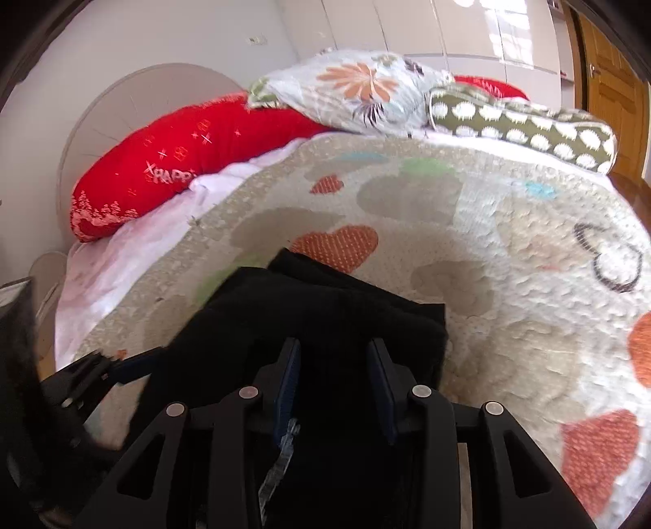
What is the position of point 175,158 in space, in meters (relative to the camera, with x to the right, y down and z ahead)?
(-0.409, -0.317, 0.512)

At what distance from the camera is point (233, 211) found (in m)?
0.370

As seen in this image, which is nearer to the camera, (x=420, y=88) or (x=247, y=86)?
(x=420, y=88)

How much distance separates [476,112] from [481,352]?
44.1 cm

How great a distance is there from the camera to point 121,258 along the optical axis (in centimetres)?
44.2

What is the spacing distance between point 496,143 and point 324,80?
0.388m

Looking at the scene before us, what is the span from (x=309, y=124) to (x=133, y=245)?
1.716ft

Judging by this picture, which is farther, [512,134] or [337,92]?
[337,92]

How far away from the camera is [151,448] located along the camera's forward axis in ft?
0.150

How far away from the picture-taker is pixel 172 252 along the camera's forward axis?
1.144ft

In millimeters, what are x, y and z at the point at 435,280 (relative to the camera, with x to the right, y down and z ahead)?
(86, 1, 193)

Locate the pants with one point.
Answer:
(325,309)

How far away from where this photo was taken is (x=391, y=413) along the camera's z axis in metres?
0.072

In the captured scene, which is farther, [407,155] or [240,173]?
[240,173]

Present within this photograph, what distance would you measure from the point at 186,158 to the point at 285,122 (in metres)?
0.275

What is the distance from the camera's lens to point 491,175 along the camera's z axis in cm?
27.5

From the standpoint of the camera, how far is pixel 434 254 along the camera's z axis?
0.212 m

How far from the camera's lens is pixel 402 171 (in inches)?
12.47
